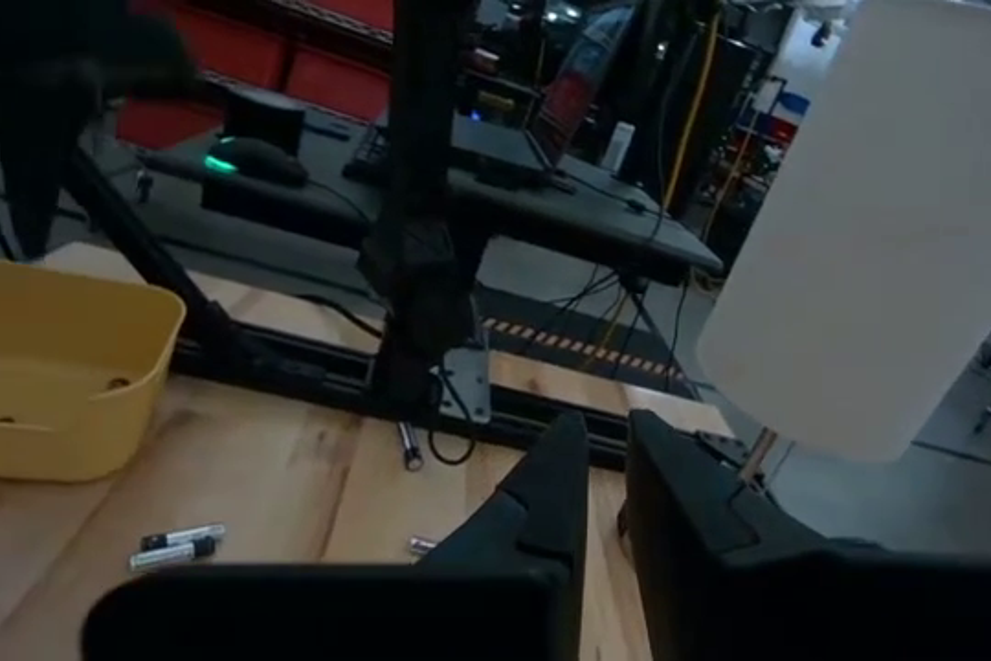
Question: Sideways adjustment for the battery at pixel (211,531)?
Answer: left 20.7 cm

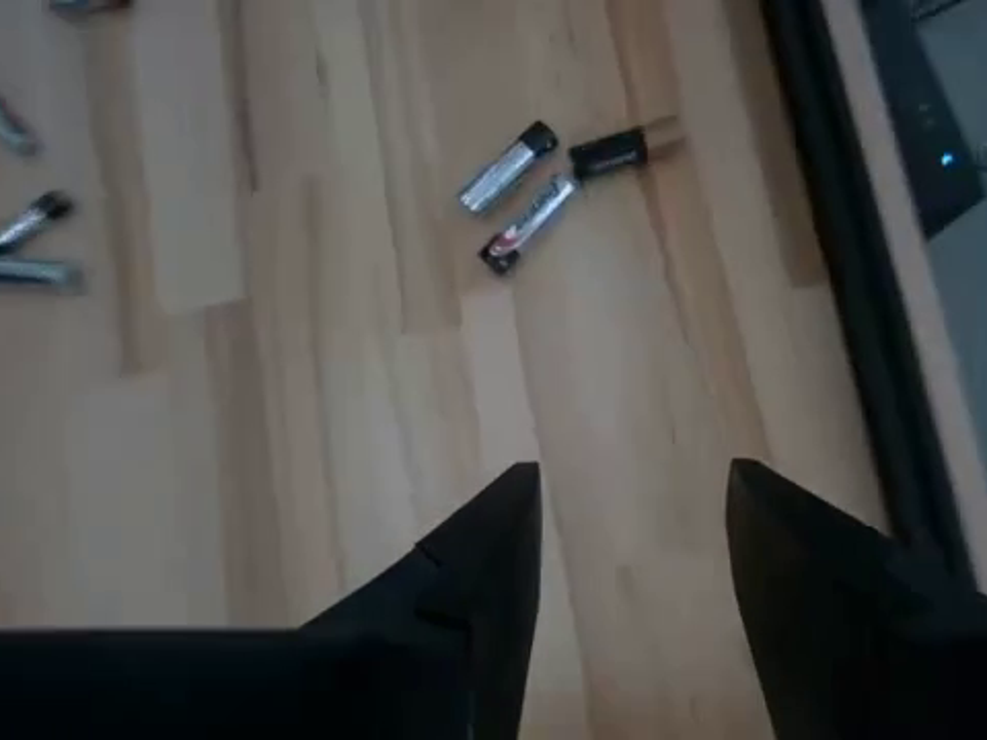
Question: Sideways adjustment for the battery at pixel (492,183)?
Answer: left 3.8 cm

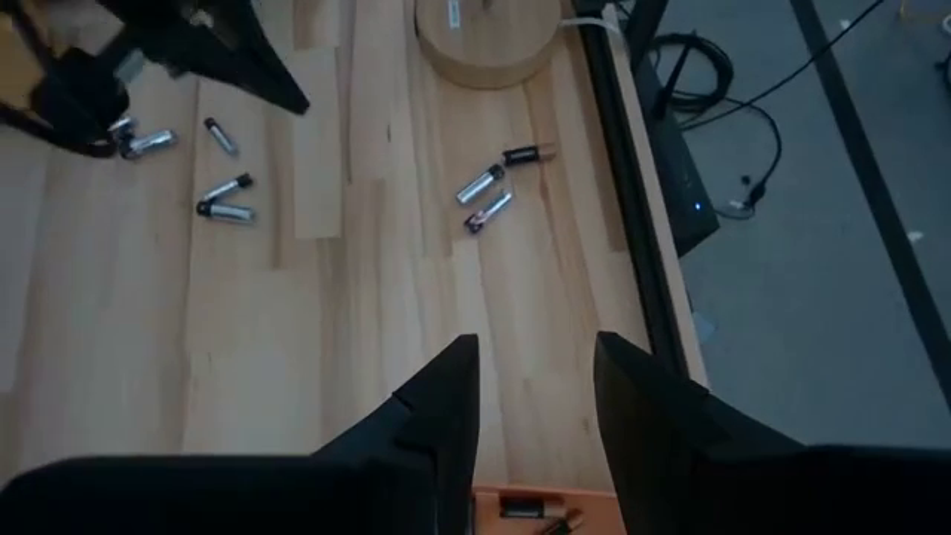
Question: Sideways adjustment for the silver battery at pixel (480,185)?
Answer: left 1.0 cm

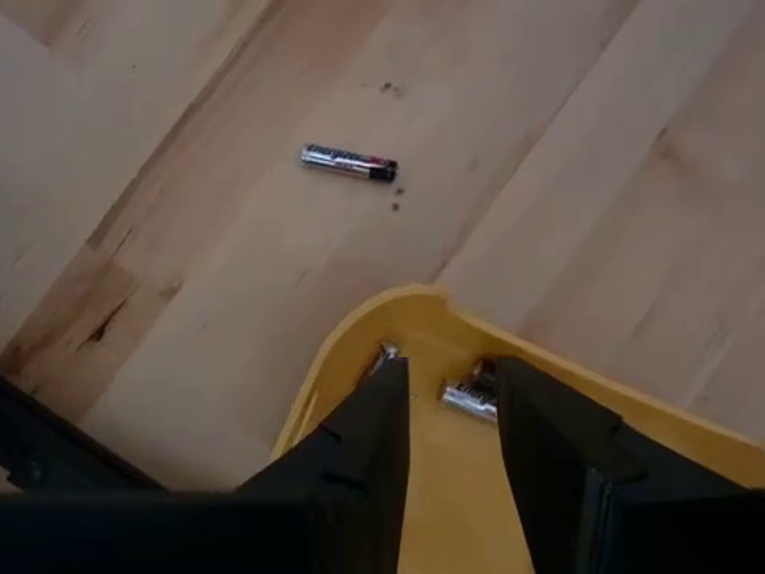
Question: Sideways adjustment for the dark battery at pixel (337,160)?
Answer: left 3.9 cm

